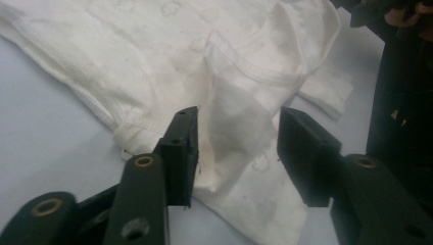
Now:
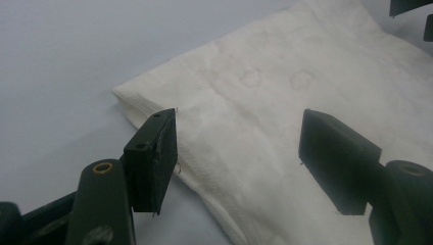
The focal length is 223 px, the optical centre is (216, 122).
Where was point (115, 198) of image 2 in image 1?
on the gripper
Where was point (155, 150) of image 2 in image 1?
on the gripper
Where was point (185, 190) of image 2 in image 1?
[58, 88]
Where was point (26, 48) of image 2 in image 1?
out of view
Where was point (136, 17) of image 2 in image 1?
out of view
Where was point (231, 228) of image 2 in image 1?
[103, 114]
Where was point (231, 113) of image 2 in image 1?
[109, 36]
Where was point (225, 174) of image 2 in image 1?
[100, 77]
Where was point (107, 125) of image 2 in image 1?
out of view
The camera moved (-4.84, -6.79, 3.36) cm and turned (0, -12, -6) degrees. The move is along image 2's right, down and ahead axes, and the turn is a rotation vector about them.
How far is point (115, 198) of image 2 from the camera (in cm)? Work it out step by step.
Match in image 1: it moves with the camera, so can't triangulate
Depth ~ 5.5 cm
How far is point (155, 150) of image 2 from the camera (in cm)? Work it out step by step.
Match in image 1: it moves with the camera, so can't triangulate
Depth ~ 7.4 cm
